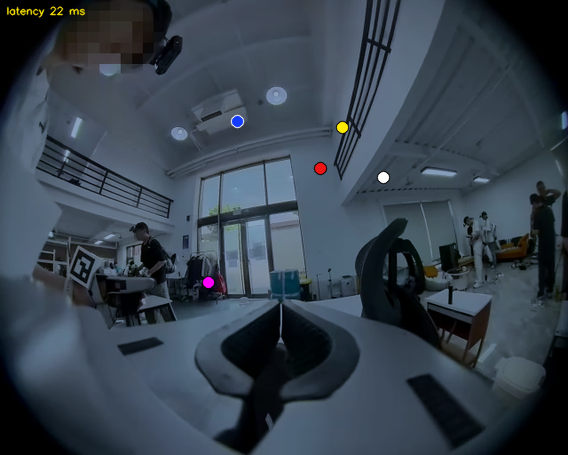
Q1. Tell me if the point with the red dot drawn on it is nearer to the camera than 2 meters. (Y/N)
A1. N.

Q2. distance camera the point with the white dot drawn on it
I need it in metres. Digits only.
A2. 2.41

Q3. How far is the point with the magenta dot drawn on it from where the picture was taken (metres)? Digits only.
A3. 3.23

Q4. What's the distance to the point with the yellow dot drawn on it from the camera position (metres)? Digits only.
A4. 2.57

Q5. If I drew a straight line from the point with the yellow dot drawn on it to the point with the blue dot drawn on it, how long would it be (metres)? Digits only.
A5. 2.75

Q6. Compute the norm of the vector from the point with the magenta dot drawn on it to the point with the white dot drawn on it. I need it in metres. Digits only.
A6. 5.01

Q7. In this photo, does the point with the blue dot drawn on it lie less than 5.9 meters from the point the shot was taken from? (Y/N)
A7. Y.

